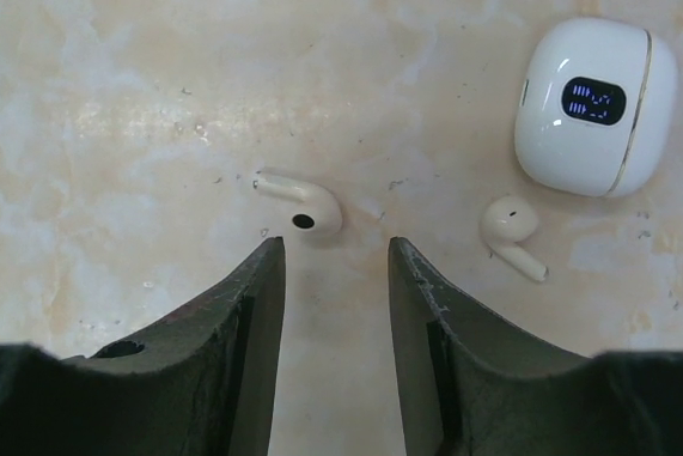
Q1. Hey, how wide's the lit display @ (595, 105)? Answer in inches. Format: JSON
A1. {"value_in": 0.5}

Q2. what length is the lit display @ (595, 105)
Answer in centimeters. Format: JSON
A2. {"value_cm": 1.9}

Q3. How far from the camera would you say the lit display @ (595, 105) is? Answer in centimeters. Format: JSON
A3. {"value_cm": 15.1}

